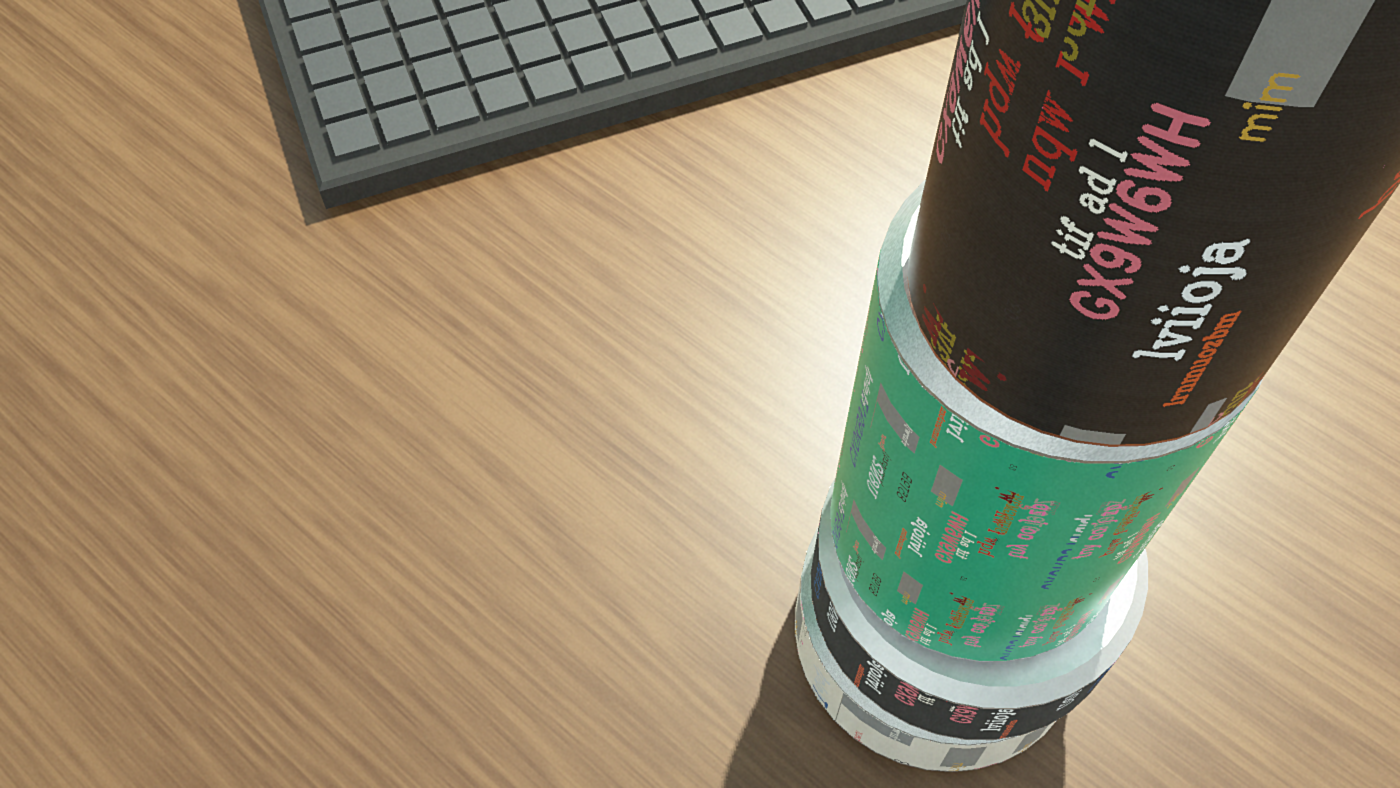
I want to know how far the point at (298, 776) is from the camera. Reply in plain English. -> Measured from the camera, the point at (298, 776) is 0.372 meters away.
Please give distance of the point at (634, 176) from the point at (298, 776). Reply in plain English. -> The segment joining the point at (634, 176) and the point at (298, 776) has a length of 0.241 meters.
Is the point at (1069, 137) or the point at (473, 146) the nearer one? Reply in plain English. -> Of the two, the point at (1069, 137) and the point at (473, 146), the one nearest the camera is the point at (1069, 137).
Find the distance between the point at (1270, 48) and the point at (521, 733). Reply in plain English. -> As the crow flies, the point at (1270, 48) to the point at (521, 733) is 0.296 meters.
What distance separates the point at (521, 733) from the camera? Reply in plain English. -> The camera sees the point at (521, 733) at a depth of 0.379 meters.
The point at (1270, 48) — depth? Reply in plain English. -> From where the picture was taken, the point at (1270, 48) is about 0.143 meters away.
